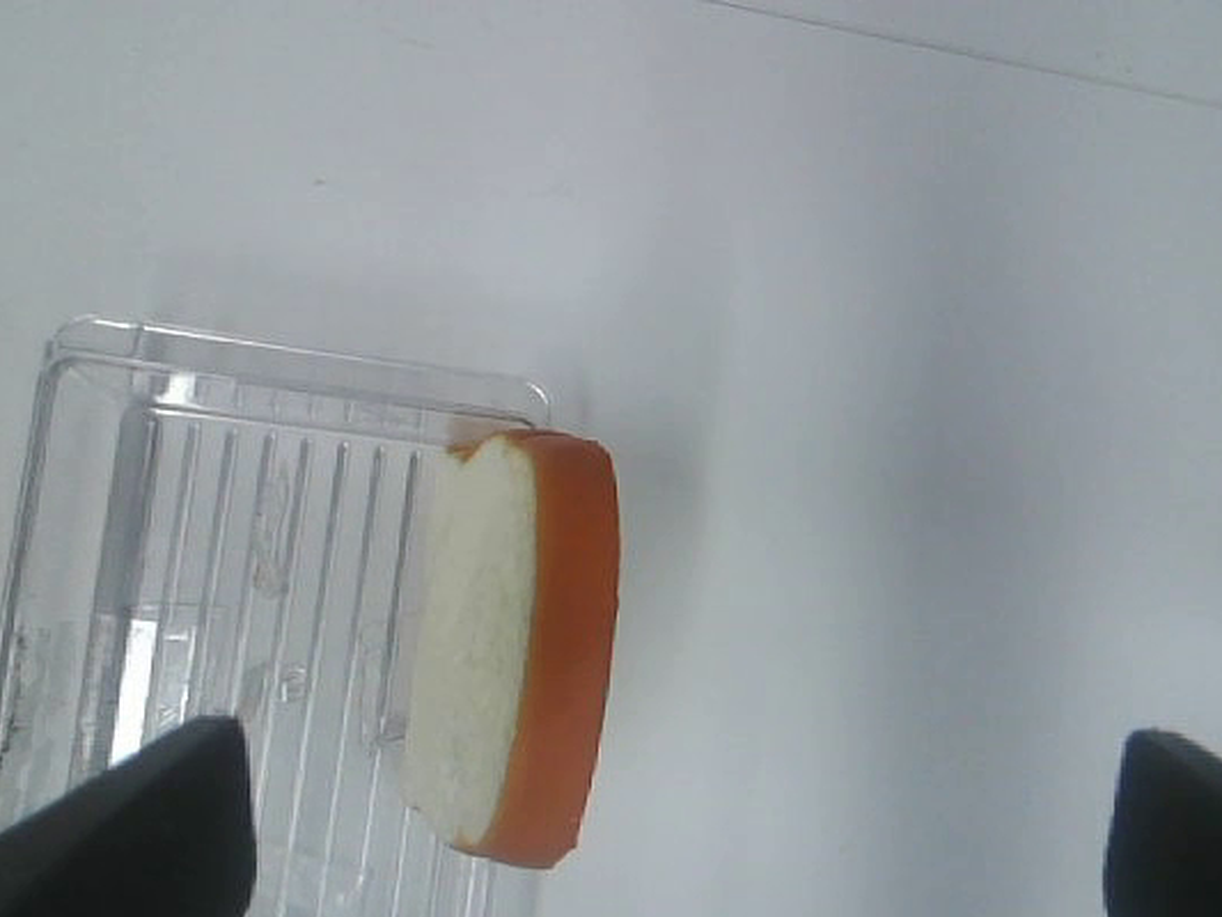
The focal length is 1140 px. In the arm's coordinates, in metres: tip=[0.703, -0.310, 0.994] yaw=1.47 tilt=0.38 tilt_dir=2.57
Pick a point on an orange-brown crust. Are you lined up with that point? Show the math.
Orange-brown crust: pixel (578, 521)
Spot straight below the gripper: (578, 649)
Offset right in the image: about 0.000 m
Offset up in the image: about 0.026 m
Image right, in the arm's axes = (cos(yaw), sin(yaw)) = (cos(1.47), sin(1.47)) = (0.101, 0.995)
Image up, in the arm's axes = (-sin(yaw), cos(yaw)) = (-0.995, 0.101)
Move = offset right * image right + offset up * image up = 0.000 * (0.101, 0.995) + 0.026 * (-0.995, 0.101) = (-0.026, 0.003) m
Goal = tip + move = (0.703, -0.310) + (-0.026, 0.003) = (0.677, -0.307) m
Distance to move = sqrt((-0.026)^2 + 0.003^2) = 0.026 m
Lined up (within 0.02 m)? 0.026 >= 0.02, so no
